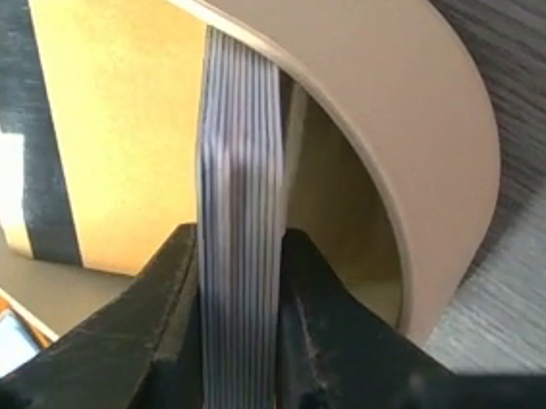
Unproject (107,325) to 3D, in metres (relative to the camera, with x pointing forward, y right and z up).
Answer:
(0.097, -0.019, -0.014)

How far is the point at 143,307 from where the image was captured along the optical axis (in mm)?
103

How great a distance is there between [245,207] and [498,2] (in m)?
0.055

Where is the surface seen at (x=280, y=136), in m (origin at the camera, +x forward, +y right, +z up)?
(0.114, 0.001, 0.009)

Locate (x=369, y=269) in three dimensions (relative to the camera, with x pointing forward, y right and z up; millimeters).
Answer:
(148, 17, -11)

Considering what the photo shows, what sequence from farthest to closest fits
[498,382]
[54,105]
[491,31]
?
[54,105], [491,31], [498,382]

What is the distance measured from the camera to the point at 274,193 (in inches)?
4.59

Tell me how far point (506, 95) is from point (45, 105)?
88mm

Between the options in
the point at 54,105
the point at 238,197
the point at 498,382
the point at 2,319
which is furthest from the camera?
the point at 2,319

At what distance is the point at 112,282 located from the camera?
0.631ft

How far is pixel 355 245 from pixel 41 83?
2.72 inches

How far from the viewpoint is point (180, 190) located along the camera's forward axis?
0.540 feet

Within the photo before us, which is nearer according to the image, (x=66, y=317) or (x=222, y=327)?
(x=222, y=327)

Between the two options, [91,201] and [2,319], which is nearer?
[91,201]

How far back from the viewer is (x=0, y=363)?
0.298 metres

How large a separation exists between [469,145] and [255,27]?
42mm

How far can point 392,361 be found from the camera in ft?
0.283

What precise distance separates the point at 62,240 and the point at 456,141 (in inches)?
3.92

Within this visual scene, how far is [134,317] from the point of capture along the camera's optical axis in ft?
0.327

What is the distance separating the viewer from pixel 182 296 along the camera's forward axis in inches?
4.23

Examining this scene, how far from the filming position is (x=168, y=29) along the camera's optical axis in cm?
14.2

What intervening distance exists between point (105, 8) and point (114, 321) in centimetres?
6.8
